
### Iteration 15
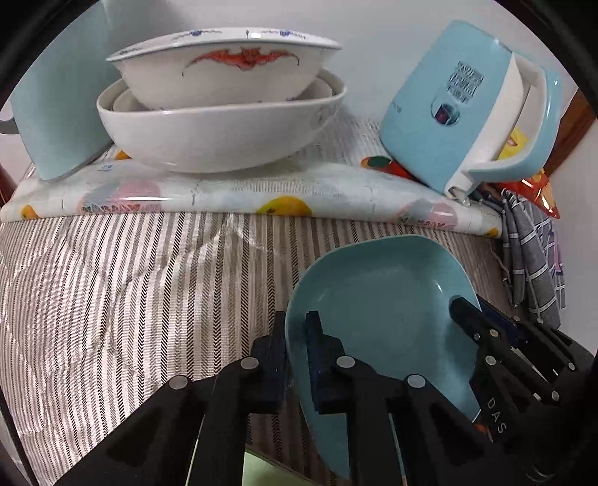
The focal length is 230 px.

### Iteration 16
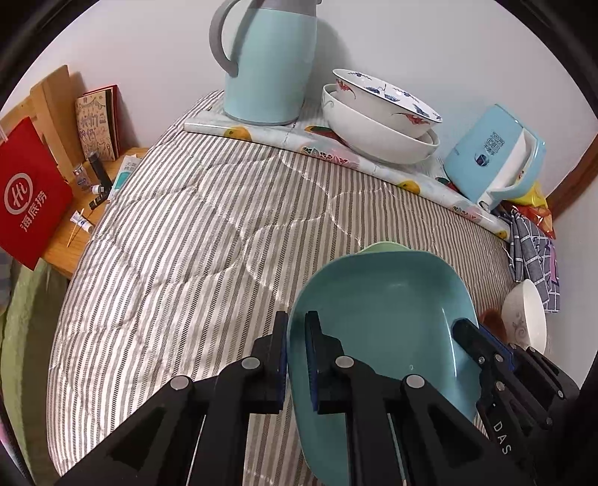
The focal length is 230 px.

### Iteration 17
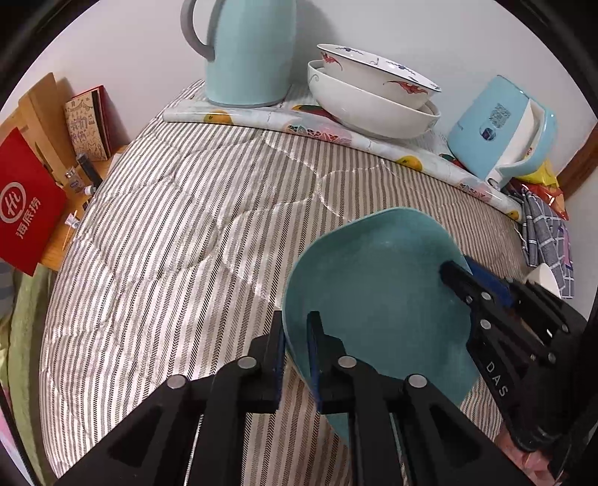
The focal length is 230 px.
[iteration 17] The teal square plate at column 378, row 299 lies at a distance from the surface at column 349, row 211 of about 9.6 centimeters.

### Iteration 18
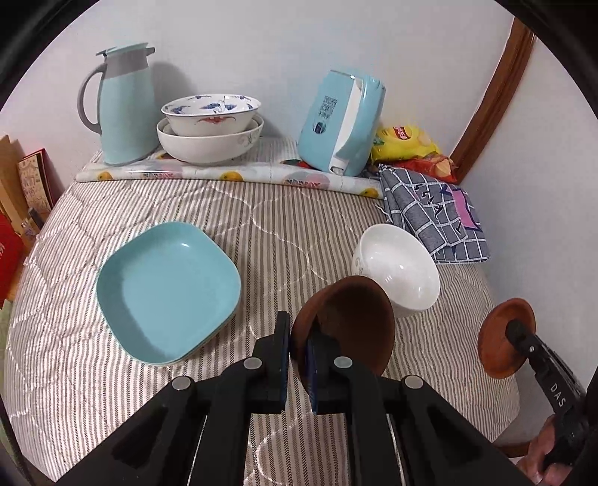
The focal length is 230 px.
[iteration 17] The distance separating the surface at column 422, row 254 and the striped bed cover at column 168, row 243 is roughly 20.5 centimeters.
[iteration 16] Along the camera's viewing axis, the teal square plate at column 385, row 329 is 14.2 centimeters out.
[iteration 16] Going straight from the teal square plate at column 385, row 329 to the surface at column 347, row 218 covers 14.3 centimeters.
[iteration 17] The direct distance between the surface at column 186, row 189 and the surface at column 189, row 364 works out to 15.9 centimeters.
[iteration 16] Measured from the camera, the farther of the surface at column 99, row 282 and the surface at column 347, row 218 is the surface at column 347, row 218.
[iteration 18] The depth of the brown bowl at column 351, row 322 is 12.6 centimeters.
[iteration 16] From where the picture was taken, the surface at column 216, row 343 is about 16.7 centimeters away.
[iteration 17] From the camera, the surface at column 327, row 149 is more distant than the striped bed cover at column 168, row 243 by 7.4 centimeters.
